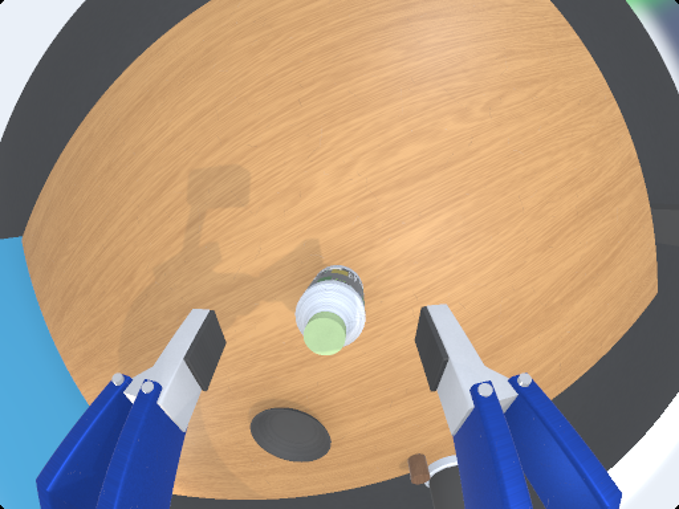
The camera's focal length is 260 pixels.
The arm's lateral step to align the jaws with the cylinder at column 418, row 468 is 13.3 centimeters to the right.
The lateral and vertical move bringing the gripper in line with the bowl at column 291, row 435 is 6.4 centimeters to the left and 32.7 centimeters down.
Measured at the fingertips, my distance to the bottle at column 330, row 310 is 8.9 centimeters.
